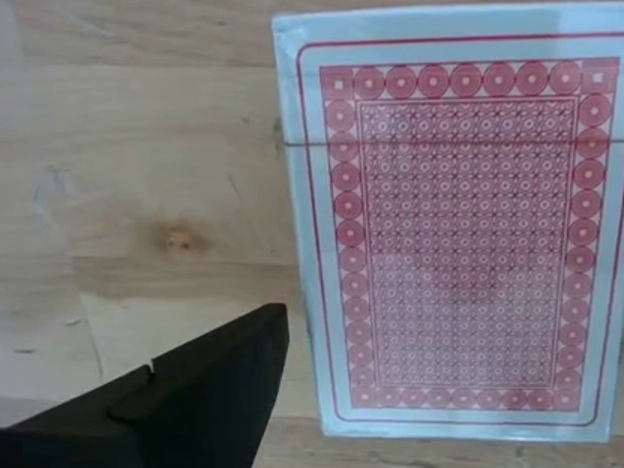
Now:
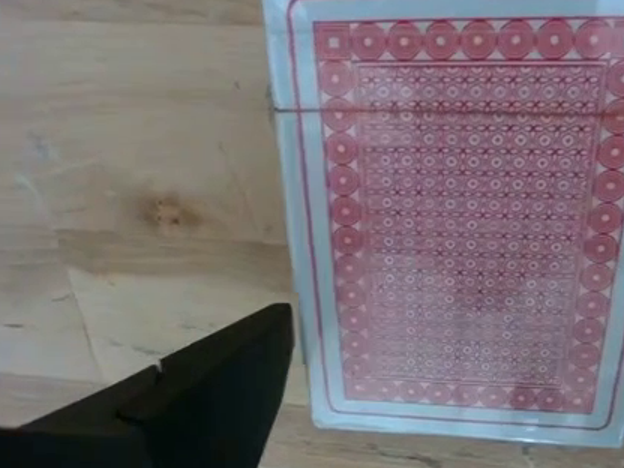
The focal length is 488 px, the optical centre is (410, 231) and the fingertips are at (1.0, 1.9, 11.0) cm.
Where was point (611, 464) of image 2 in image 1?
[599, 461]
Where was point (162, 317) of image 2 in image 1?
[171, 337]
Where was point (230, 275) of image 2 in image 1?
[236, 296]
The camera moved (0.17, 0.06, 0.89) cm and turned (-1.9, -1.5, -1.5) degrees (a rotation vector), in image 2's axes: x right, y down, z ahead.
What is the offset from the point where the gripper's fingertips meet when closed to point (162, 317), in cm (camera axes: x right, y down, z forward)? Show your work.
Match in image 1: (171, 337)
Lens distortion: small
With the camera's turn undone = (171, 337) rotated by (1.9, 1.5, 1.5) degrees = (186, 313)
Shift in x = 186 - 162 = 24 px
Pixels from centre = 186 - 410 = -224 px
Depth = (focal length · move right - pixels from centre · move ahead) / shift = (488 · 0.17 - (-224) · 0.89) / 24 = (82.96 - (-199.36)) / 24 = 282.32 / 24 = 11.8 cm
Right of the camera = (x - centre x) · depth / focal length = (162 - 410) · 11.8 / 488 = -6.0 cm
Down from the camera = (y - centre y) · depth / focal length = (317 - 231) · 11.8 / 488 = 2.1 cm
From the fingertips = (right, down, depth) - fingertips = (-6.0, 2.1, 11.8) - (1.0, 1.9, 11.0) = (-7.0, 0.2, 0.8) cm
Between the fingers? no
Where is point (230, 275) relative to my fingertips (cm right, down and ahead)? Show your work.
Match in image 1: (236, 296)
Lens distortion: small
With the camera's turn undone = (236, 296) rotated by (1.9, 1.5, 1.5) degrees = (249, 275)
Shift in x = 249 - 230 = 19 px
Pixels from centre = 249 - 410 = -161 px
Depth = (focal length · move right - pixels from centre · move ahead) / shift = (488 · 0.17 - (-161) · 0.89) / 19 = (82.96 - (-143.29)) / 19 = 226.25 / 19 = 11.9 cm
Right of the camera = (x - centre x) · depth / focal length = (230 - 410) · 11.9 / 488 = -4.4 cm
Down from the camera = (y - centre y) · depth / focal length = (275 - 231) · 11.9 / 488 = 1.1 cm
From the fingertips = (right, down, depth) - fingertips = (-4.4, 1.1, 11.9) - (1.0, 1.9, 11.0) = (-5.4, -0.8, 0.9) cm
Between the fingers? no
